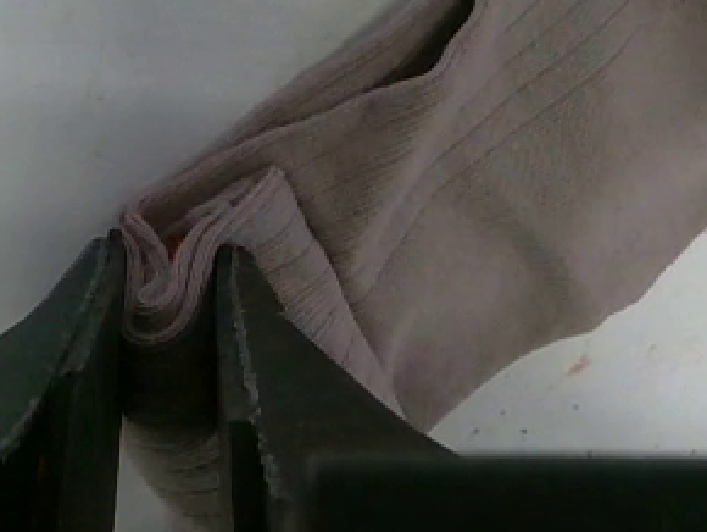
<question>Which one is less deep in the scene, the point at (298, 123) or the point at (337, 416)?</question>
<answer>the point at (337, 416)</answer>
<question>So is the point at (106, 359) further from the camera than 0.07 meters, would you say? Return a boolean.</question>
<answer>true</answer>
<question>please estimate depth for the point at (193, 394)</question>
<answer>0.146 meters</answer>
